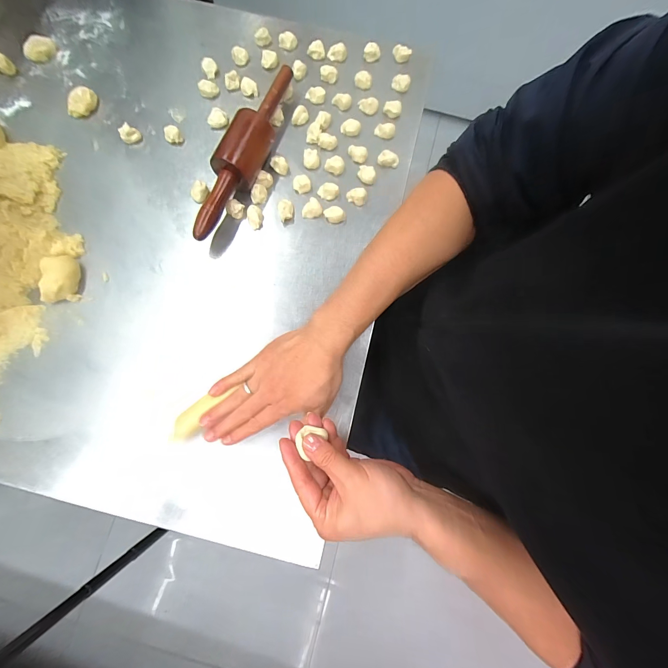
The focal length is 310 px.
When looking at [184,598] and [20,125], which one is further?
[184,598]

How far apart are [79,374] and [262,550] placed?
0.328 m

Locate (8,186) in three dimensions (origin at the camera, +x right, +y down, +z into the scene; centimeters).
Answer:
(-44.4, -20.1, 41.9)

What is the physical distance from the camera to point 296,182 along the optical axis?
1.490 feet

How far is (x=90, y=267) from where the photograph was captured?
1.421 feet

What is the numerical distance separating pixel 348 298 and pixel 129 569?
1435mm

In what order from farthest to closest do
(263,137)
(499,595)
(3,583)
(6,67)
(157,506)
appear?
(3,583)
(6,67)
(263,137)
(157,506)
(499,595)

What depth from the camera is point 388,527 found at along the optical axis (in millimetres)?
273

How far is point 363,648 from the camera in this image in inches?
41.77

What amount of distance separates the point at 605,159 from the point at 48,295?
24.18 inches

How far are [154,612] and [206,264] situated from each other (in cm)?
131.1

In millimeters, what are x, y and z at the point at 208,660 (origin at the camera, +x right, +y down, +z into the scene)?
(-416, 1080, 1014)

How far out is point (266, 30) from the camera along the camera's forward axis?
0.512 meters

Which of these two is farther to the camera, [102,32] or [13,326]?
[102,32]

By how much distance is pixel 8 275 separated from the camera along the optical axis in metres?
0.410

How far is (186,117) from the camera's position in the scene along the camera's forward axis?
0.489 m

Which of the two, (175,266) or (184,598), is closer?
(175,266)

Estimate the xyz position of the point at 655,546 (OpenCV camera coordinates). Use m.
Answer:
(0.160, 0.106, 0.153)

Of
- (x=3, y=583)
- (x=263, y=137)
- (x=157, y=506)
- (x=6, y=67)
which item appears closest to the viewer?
(x=157, y=506)

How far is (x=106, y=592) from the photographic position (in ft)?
3.433

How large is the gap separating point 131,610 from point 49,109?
1427 mm

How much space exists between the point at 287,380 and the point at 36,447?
33.3 cm

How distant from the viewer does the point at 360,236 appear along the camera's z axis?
44.5 cm
